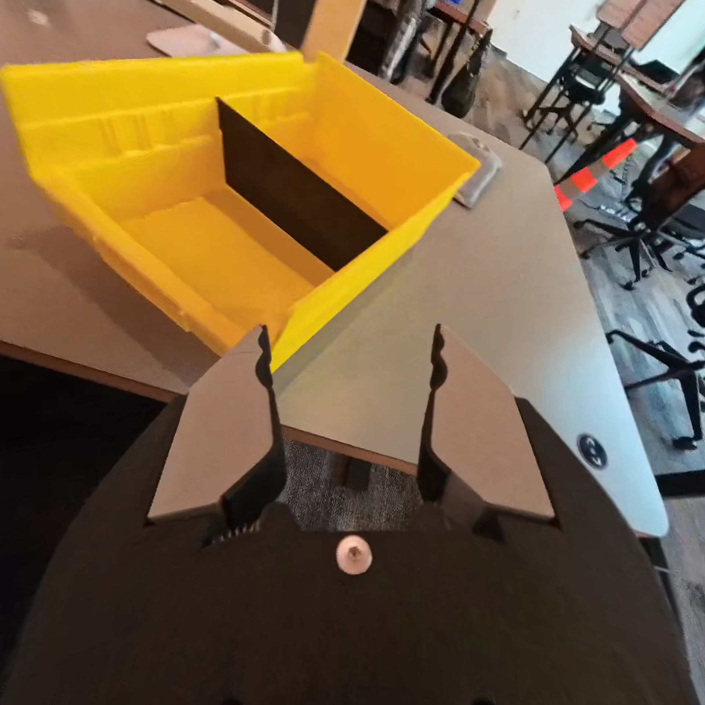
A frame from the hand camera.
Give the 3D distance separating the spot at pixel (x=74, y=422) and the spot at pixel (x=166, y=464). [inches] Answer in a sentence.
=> The spot at pixel (x=166, y=464) lies at a distance from the spot at pixel (x=74, y=422) of about 13.3 inches.
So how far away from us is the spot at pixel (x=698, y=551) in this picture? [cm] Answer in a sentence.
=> The camera sees the spot at pixel (x=698, y=551) at a depth of 120.8 centimeters.
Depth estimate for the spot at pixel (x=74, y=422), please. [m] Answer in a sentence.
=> The range from the camera to the spot at pixel (x=74, y=422) is 0.301 meters.
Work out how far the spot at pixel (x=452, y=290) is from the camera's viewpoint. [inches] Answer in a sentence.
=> The distance from the camera to the spot at pixel (x=452, y=290) is 13.7 inches.
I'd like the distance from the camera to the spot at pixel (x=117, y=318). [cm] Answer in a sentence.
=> From where the picture was taken, the spot at pixel (x=117, y=318) is about 21.6 centimeters away.
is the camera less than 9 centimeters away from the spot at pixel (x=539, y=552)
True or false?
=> true
